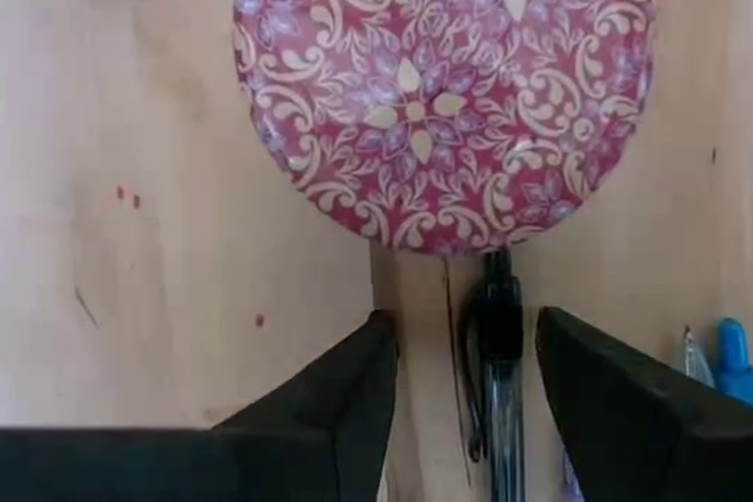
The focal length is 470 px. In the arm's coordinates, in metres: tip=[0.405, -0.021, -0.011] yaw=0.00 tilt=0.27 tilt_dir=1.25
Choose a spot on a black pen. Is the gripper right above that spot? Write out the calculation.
Black pen: pixel (495, 350)
Where the gripper would land: (467, 324)
Error right in the picture ≈ 0.005 m
Error up in the picture ≈ -0.004 m
Picture right, in the arm's axes = (cos(yaw), sin(yaw)) = (cos(0.00), sin(0.00)) = (1.000, 0.000)
Picture up, in the arm's axes = (-sin(yaw), cos(yaw)) = (0.000, 1.000)
Move = error right * picture right + error up * picture up = 0.005 * (1.000, 0.000) + (-0.004) * (0.000, 1.000) = (0.005, -0.004) m
Target = tip + move = (0.405, -0.021) + (0.005, -0.004) = (0.410, -0.025) m
Distance to move = sqrt(0.005^2 + (-0.004)^2) = 0.006 m
Lined up (within 0.02 m)? 0.006 < 0.02, so yes
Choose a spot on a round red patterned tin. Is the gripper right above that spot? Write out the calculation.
Round red patterned tin: pixel (442, 101)
Where the gripper would land: (467, 324)
Error right in the picture ≈ -0.013 m
Error up in the picture ≈ 0.042 m
Picture right, in the arm's axes = (cos(yaw), sin(yaw)) = (cos(0.00), sin(0.00)) = (1.000, 0.000)
Picture up, in the arm's axes = (-sin(yaw), cos(yaw)) = (0.000, 1.000)
Move = error right * picture right + error up * picture up = -0.013 * (1.000, 0.000) + 0.042 * (0.000, 1.000) = (-0.013, 0.042) m
Target = tip + move = (0.405, -0.021) + (-0.013, 0.042) = (0.392, 0.021) m
Distance to move = sqrt((-0.013)^2 + 0.042^2) = 0.044 m
Lined up (within 0.02 m)? 0.044 >= 0.02, so no
